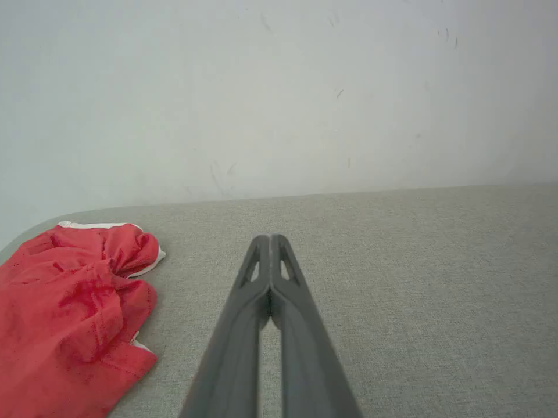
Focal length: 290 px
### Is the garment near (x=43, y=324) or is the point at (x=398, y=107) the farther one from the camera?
The point at (x=398, y=107).

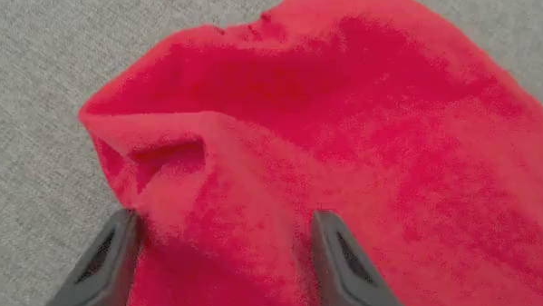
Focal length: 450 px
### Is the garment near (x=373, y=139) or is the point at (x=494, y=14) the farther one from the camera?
The point at (x=494, y=14).

